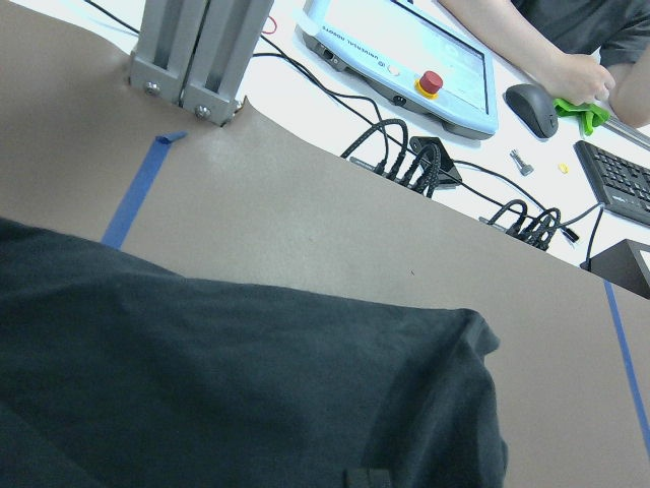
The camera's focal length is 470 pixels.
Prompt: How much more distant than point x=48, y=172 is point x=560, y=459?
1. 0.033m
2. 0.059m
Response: 2

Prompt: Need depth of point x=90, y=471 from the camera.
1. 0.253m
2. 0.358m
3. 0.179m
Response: 3

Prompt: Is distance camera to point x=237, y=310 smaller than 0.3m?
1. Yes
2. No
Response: 1

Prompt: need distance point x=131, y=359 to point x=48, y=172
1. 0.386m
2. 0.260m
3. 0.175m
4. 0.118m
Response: 4

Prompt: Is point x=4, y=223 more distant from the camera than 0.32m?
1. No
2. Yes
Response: 1

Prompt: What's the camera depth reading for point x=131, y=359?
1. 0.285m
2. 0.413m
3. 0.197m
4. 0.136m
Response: 3

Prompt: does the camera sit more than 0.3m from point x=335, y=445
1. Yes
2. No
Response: 2

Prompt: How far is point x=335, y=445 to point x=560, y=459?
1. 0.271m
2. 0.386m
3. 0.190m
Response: 3

